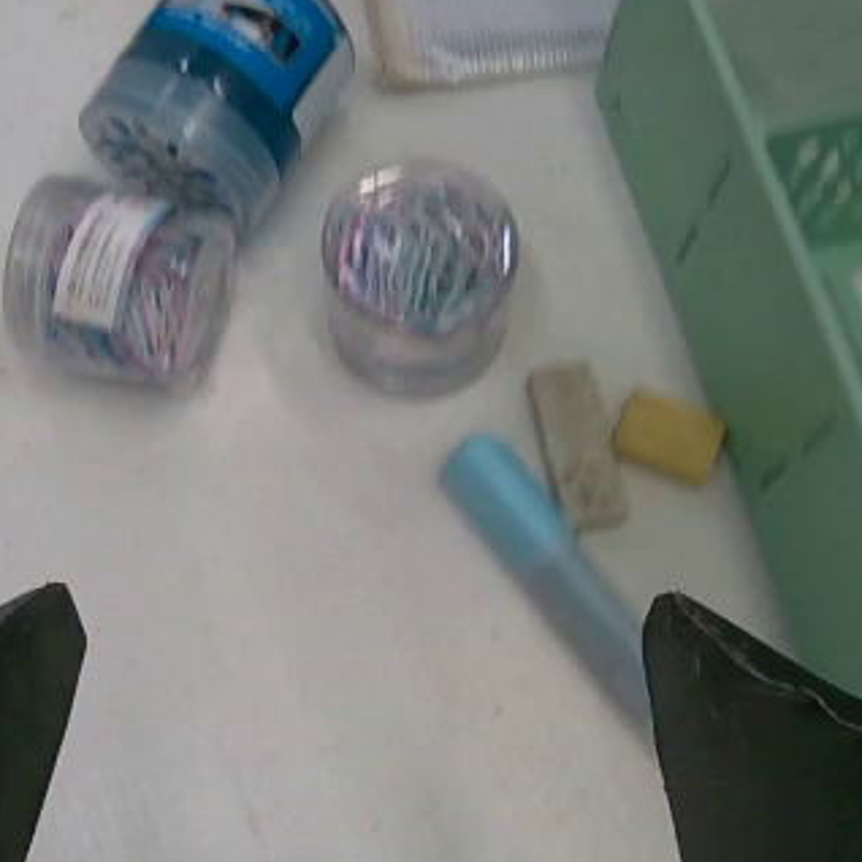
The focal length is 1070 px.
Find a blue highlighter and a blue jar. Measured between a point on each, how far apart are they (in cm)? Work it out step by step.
Blue highlighter: pixel (486, 478), depth: about 32.9 cm
Blue jar: pixel (231, 77), depth: about 32.2 cm
Difference across the image: about 14.5 cm
Depth difference = 32.9 - 32.2 = 0.7 cm
Straight-line distance = sqrt(difference across the image^2 + depth difference^2) = sqrt(14.5^2 + 0.7^2) = 14.5 cm
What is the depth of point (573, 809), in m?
0.32
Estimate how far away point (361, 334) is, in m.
0.32
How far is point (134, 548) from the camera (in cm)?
34.3
